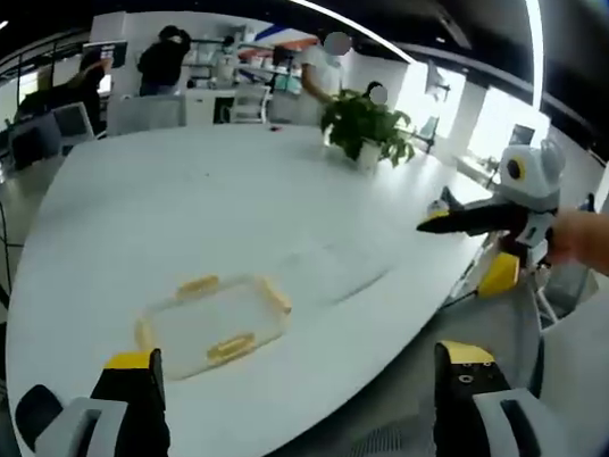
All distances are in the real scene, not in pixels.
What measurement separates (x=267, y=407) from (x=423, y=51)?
6112mm

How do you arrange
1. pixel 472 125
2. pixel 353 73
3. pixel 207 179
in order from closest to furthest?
pixel 207 179 → pixel 472 125 → pixel 353 73

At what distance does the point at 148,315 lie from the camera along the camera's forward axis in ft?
0.817

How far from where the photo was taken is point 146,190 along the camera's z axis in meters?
0.475

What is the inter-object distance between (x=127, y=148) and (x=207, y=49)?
4571 mm

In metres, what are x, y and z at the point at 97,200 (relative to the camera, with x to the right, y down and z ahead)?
(-0.477, -0.070, 0.401)

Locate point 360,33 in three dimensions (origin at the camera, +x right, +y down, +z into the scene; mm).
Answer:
(1412, -4828, 4402)

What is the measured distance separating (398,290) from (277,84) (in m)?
4.045

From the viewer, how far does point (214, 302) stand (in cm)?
29.7

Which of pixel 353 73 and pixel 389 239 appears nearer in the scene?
pixel 389 239

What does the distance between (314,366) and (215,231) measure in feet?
0.939

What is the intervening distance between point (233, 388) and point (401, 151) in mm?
915

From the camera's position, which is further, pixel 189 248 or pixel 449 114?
pixel 449 114

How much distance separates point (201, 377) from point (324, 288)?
8.81 inches

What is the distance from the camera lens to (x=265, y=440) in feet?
0.556

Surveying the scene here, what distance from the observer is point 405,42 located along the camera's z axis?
3.934 meters

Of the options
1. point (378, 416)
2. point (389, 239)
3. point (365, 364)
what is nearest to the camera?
point (378, 416)

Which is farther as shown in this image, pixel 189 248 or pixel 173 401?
pixel 189 248

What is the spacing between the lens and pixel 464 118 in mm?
4114

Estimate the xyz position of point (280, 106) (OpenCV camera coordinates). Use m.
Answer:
(-0.271, -1.392, 2.493)

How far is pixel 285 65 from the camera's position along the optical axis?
3368 millimetres

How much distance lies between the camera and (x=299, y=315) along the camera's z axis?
314mm

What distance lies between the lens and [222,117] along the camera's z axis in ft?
8.990
